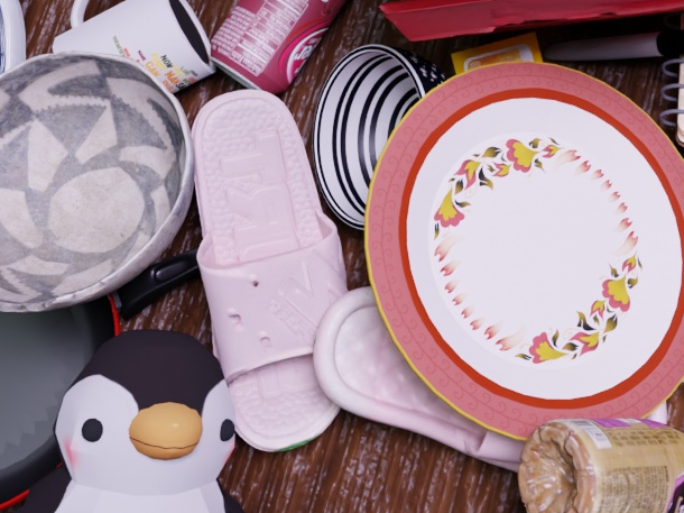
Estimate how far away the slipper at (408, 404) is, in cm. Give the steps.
Opposite edges: (341, 297), (515, 471)
True size across the view ≈ 15.1 cm
Size in the image = √((515 - 341)² + (471 - 297)²) = 246 px
Focal length ≈ 1030 px
Distance from the camera = focal length · true size / size in the image = 1030 · 15.1 / 246 = 63.2 cm
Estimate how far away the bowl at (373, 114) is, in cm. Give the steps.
Opposite edges: (412, 51), (326, 207)
True size across the view ≈ 11.8 cm
Size in the image = √((412 - 326)² + (207 - 51)²) = 178 px
Distance from the camera = focal length · true size / size in the image = 1030 · 11.8 / 178 = 68.3 cm
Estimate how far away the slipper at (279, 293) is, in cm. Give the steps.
Opposite edges: (238, 90), (302, 446)
True size across the view ≈ 23.5 cm
Size in the image = √((302 - 238)² + (446 - 90)²) = 362 px
Distance from the camera = focal length · true size / size in the image = 1030 · 23.5 / 362 = 66.9 cm
